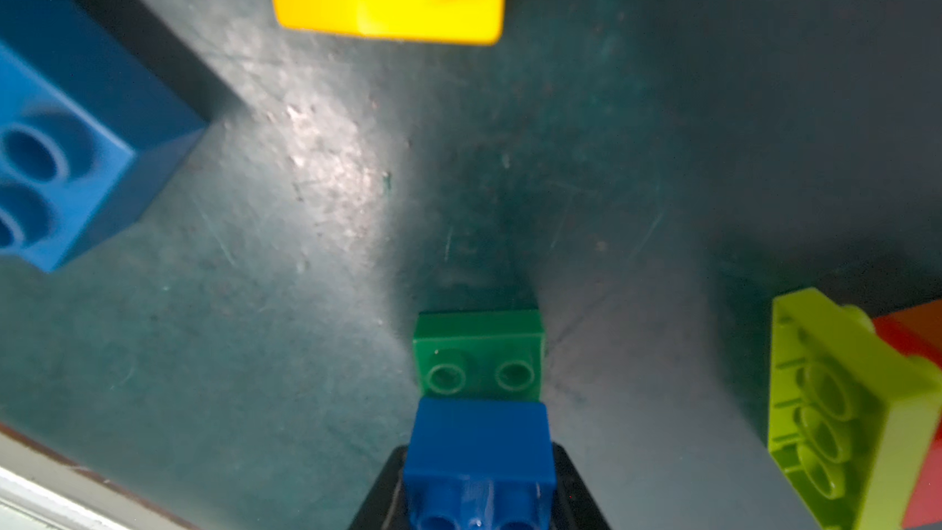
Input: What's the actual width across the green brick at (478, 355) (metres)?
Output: 0.021m
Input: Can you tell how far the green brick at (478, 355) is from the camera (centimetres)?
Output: 8.9cm
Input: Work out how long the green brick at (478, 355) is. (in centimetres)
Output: 3.1cm
